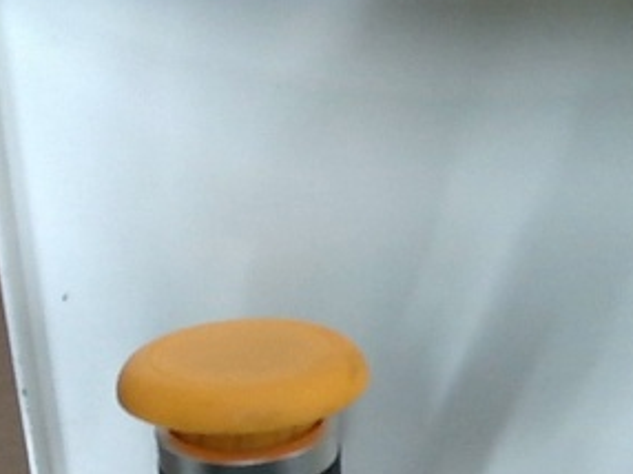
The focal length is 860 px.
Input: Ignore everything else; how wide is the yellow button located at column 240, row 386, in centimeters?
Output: I'd say 3.8 centimeters.
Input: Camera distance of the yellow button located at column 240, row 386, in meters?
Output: Somewhere near 0.127 meters.
